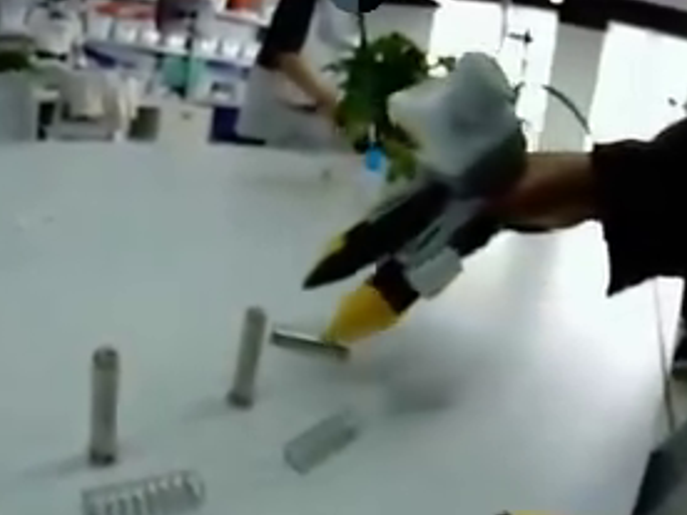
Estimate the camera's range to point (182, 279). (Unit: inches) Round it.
around 18 in

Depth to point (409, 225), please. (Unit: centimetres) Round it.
around 38 cm

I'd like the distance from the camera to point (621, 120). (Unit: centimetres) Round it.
around 412 cm

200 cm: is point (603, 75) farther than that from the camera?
yes

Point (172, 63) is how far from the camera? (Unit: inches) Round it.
around 166 in

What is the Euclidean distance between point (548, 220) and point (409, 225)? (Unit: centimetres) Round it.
around 10 cm

